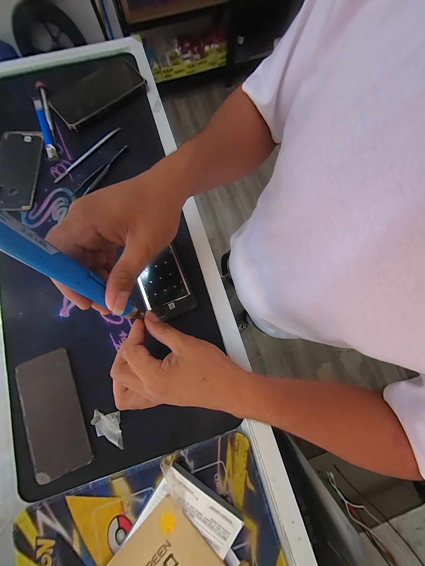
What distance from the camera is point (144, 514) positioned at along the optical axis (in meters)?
0.23

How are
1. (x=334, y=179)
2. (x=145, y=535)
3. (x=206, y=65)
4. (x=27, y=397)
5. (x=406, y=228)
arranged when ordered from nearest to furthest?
(x=406, y=228), (x=334, y=179), (x=145, y=535), (x=27, y=397), (x=206, y=65)

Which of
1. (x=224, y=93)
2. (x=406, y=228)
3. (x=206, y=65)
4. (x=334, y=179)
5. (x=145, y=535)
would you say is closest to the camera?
(x=406, y=228)

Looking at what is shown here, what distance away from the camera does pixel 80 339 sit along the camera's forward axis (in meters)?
0.27

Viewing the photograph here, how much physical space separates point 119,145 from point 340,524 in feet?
4.07

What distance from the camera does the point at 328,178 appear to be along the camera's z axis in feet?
0.51

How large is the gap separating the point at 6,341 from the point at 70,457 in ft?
0.59

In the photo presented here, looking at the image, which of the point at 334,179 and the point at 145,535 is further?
the point at 145,535

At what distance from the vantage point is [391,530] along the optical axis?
1.800ft

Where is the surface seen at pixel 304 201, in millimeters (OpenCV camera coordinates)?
(87, -77, 178)

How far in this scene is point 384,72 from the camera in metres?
0.12

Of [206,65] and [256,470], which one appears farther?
[206,65]

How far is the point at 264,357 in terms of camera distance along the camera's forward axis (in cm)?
127.0

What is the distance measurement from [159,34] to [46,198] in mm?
2048

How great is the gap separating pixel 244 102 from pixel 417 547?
43.81 inches

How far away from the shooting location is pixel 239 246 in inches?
13.57

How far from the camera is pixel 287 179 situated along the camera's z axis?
0.636 ft

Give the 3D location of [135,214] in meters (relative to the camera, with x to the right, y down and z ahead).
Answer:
(-0.062, -0.055, 0.151)

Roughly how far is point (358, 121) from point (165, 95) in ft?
7.01

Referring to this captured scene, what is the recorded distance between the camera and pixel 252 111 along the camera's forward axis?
25.0 centimetres

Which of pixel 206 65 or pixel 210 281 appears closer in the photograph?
pixel 210 281

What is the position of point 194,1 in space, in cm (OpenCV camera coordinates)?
(-12.3, -194.5, 129.6)

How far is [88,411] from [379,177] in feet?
1.29
